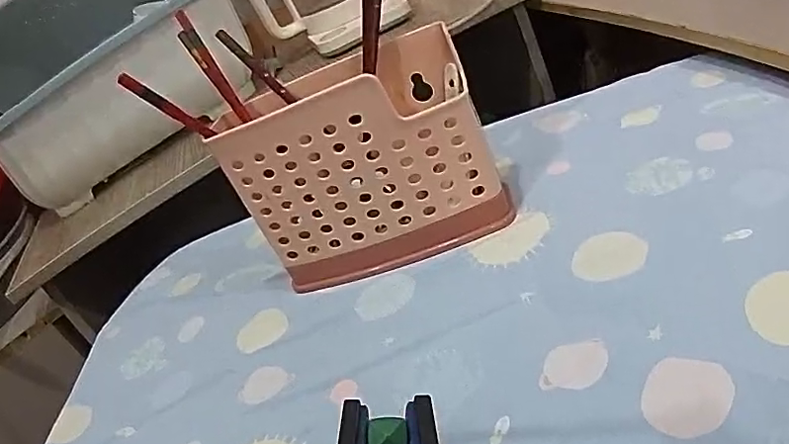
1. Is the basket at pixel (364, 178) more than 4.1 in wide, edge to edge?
Yes.
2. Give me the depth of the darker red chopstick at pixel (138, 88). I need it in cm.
38.7
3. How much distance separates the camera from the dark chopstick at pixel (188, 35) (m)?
0.433
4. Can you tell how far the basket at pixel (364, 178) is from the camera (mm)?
420
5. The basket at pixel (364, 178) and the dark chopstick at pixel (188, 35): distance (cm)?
18.2
